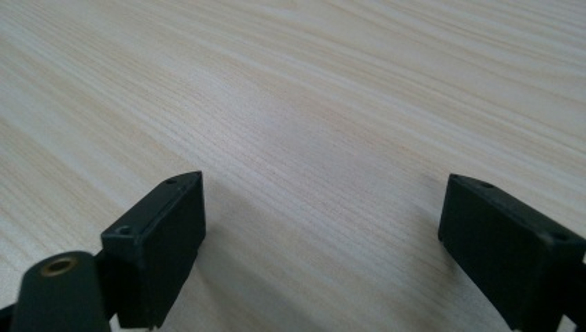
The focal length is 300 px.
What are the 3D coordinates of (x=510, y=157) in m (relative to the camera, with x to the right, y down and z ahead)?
(0.089, -0.004, 0.121)

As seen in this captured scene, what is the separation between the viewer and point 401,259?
102mm

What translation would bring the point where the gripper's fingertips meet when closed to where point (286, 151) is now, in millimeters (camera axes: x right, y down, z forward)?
(-11, -12, 9)

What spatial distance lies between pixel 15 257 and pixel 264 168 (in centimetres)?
8.9

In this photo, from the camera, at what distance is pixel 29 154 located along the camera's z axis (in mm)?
120

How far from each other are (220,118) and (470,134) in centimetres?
10.6

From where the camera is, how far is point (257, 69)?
5.62 inches

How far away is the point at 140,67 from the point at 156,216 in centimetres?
10.7

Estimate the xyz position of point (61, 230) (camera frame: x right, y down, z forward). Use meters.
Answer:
(-0.081, 0.023, 0.105)

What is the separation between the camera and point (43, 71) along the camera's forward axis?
0.14 metres

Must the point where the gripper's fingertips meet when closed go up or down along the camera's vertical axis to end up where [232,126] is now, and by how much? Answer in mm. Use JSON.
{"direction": "up", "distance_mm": 23}

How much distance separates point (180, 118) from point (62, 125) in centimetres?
5.0

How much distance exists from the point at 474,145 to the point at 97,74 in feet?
0.56

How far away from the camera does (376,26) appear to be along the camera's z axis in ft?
0.52

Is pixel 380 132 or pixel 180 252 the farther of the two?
pixel 380 132

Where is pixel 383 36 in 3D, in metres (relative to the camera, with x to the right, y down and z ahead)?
(0.047, -0.067, 0.154)

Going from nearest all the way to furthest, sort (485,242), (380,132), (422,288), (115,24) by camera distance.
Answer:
1. (485,242)
2. (422,288)
3. (380,132)
4. (115,24)

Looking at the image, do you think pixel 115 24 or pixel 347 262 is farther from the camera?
pixel 115 24

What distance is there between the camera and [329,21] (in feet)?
0.52

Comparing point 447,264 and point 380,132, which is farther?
point 380,132

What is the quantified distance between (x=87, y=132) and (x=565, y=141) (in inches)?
7.87

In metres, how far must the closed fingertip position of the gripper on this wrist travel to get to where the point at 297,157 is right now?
0.01

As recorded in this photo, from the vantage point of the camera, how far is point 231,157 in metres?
0.12

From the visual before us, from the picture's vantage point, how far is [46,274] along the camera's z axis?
52 millimetres

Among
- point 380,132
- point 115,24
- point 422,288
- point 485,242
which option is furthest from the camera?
point 115,24

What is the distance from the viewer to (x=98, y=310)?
45 mm

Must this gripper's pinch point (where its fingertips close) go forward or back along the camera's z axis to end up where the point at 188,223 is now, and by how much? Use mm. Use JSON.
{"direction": "back", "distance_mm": 33}
